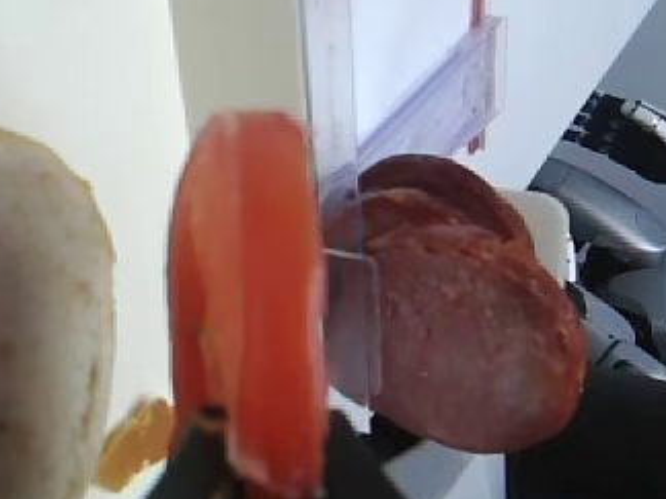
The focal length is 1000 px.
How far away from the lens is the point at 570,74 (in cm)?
52.0

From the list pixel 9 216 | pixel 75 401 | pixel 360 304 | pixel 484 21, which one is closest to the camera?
pixel 9 216

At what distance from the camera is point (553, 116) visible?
0.506 metres

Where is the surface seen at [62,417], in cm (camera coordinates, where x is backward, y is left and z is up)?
(-16.2, 4.4, -2.8)

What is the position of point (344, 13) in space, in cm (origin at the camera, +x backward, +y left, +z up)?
(-20.0, -0.2, 4.7)

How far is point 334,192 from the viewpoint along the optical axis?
217mm

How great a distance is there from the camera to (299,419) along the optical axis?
9.4 cm

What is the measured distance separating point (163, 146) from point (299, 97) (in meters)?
0.029

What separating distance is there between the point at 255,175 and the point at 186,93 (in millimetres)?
111

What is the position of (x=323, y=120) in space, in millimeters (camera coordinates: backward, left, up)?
(-205, 2, 26)

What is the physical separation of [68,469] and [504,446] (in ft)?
0.378

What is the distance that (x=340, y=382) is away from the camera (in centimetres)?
25.4

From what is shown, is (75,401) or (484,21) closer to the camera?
(75,401)

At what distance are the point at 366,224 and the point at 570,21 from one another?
0.979 feet

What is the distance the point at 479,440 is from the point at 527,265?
4.9 centimetres

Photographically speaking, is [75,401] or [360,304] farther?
[360,304]

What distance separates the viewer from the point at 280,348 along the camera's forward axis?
9.2cm

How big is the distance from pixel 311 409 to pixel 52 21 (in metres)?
0.096

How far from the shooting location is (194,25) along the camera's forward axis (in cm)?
19.3

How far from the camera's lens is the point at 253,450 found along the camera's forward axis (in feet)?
0.311

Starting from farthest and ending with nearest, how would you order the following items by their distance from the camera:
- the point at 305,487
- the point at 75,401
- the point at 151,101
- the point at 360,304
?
the point at 360,304
the point at 151,101
the point at 75,401
the point at 305,487

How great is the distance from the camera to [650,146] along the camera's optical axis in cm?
134.6

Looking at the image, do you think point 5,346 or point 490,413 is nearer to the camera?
point 5,346
